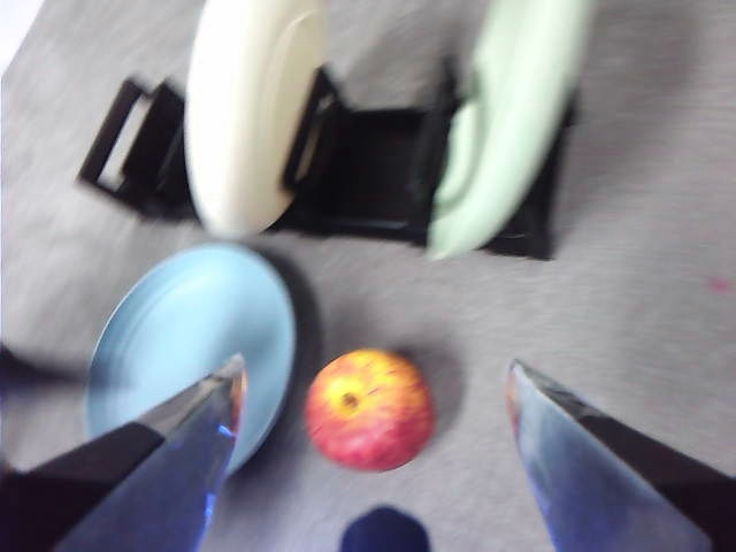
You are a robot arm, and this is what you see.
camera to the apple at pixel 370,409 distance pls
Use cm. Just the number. 28.2
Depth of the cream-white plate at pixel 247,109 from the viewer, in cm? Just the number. 28.5
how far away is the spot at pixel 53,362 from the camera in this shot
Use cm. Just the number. 49.3
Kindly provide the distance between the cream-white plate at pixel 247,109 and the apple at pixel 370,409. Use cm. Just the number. 17.8
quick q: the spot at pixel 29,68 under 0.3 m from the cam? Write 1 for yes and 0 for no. 0
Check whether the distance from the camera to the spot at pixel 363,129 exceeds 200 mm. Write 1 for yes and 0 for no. 1
